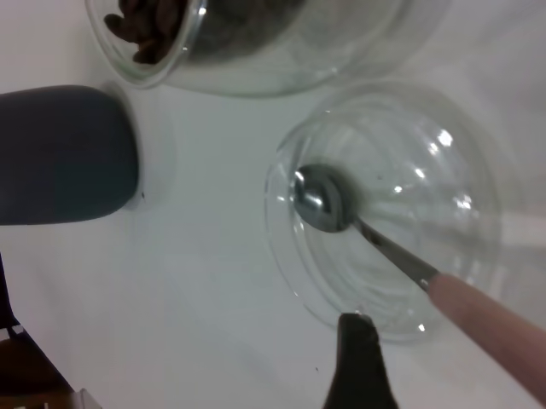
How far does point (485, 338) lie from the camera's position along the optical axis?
124mm

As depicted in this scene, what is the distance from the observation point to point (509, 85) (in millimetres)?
145

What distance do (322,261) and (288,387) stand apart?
79 mm

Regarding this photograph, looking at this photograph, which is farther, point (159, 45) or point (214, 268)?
point (214, 268)

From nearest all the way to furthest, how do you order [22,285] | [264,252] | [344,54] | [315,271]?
[344,54] < [315,271] < [264,252] < [22,285]

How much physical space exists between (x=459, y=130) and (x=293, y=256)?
103 millimetres

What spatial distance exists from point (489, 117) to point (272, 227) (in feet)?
0.393

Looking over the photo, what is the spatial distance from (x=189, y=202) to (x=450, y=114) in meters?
0.184

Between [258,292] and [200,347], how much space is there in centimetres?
9.1

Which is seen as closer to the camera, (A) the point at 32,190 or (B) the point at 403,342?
(B) the point at 403,342

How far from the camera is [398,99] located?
17.6 centimetres

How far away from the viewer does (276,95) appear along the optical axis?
227mm

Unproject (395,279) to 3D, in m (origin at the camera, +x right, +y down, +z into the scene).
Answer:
(0.047, 0.026, 0.192)

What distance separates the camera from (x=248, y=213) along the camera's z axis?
263 mm

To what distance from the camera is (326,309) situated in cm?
22.7

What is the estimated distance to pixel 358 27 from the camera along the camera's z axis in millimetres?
184

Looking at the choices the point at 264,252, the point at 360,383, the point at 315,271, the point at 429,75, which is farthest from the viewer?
the point at 264,252

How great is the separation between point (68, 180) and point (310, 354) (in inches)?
7.33

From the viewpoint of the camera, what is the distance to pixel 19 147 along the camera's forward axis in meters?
0.305

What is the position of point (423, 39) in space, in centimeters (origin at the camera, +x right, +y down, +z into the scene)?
(4.9, -5.3, 16.4)

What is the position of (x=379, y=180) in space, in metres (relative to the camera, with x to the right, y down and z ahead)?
(0.040, -0.011, 0.189)

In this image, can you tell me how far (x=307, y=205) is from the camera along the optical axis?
215mm

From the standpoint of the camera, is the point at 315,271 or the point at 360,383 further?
the point at 315,271
